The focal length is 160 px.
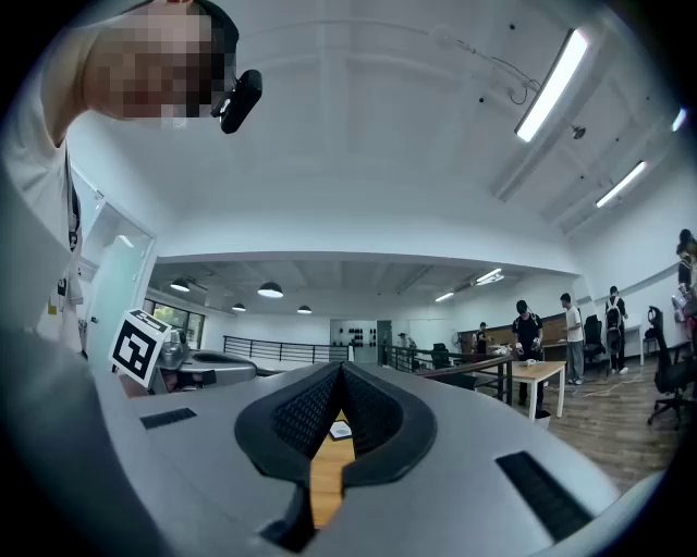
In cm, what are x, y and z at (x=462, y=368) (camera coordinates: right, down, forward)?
(115.1, 89.9, 133.6)

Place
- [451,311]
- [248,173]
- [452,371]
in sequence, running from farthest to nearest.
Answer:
1. [451,311]
2. [248,173]
3. [452,371]

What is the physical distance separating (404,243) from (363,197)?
79.0cm

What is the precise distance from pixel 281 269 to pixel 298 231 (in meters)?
3.777

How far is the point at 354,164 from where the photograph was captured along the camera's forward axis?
213.2 cm

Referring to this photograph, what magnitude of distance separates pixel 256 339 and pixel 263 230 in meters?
6.099

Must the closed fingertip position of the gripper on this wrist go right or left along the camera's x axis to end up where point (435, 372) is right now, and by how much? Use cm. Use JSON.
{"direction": "right", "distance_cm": 82.8}

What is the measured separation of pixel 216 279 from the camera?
4.986 meters

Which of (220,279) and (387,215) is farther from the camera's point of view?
(220,279)

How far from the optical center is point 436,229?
1844 millimetres

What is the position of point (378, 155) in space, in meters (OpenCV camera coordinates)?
(0.443, -1.788, 2.020)

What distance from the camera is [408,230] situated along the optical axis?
1813mm

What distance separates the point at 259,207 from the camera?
184.7cm

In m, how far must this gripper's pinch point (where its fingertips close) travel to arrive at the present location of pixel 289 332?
7.049

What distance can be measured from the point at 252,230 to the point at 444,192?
8.866ft

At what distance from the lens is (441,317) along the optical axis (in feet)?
21.995

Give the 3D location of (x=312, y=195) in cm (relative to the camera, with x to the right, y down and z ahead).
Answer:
(-45.0, -105.9, 192.2)

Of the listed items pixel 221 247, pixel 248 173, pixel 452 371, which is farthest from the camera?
pixel 248 173

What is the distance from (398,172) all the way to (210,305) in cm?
594.2

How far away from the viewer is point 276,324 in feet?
21.039

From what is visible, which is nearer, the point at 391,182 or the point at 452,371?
the point at 452,371

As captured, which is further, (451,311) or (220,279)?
(451,311)

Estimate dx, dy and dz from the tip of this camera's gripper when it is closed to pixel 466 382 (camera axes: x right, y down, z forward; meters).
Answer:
(0.815, 0.651, 0.757)

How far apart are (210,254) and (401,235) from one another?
2256 millimetres

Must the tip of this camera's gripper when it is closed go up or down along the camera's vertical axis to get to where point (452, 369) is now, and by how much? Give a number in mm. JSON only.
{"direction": "down", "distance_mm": 844}

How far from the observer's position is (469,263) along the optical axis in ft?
5.987

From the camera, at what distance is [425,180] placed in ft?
7.010
